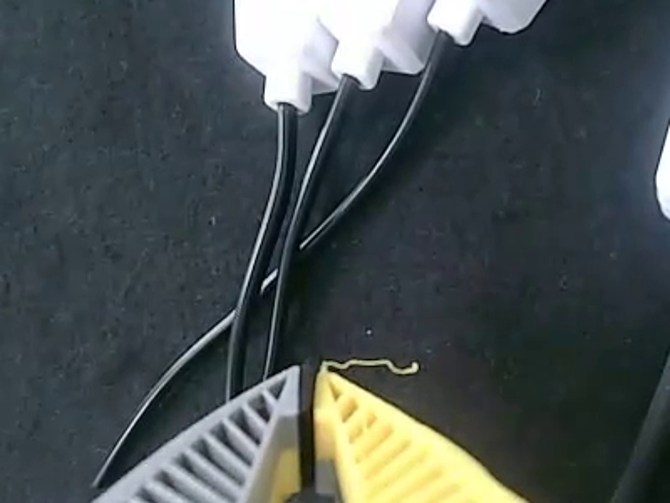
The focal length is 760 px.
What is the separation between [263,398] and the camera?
0.397 feet

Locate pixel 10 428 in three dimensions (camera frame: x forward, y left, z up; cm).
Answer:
(20.5, 8.7, -4.7)

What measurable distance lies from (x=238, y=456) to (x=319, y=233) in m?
0.077

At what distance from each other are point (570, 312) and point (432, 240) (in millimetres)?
34

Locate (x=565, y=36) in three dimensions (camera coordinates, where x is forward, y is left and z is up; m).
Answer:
(0.169, -0.051, 0.047)

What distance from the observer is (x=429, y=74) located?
0.173m

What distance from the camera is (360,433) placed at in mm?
114

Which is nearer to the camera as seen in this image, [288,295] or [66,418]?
[288,295]

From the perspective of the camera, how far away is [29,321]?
0.212m

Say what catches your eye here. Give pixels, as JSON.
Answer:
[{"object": "black socket cable", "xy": [273, 235]}]

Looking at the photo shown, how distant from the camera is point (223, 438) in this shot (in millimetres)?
114

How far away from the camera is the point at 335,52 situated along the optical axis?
0.172 m

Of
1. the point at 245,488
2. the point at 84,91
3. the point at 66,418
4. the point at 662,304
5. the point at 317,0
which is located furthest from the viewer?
the point at 84,91

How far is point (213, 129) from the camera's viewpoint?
8.01 inches

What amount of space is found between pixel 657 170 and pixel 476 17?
0.164 feet

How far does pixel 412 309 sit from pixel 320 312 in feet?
0.073

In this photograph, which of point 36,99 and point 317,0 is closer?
point 317,0

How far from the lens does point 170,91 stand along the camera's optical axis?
0.213 metres
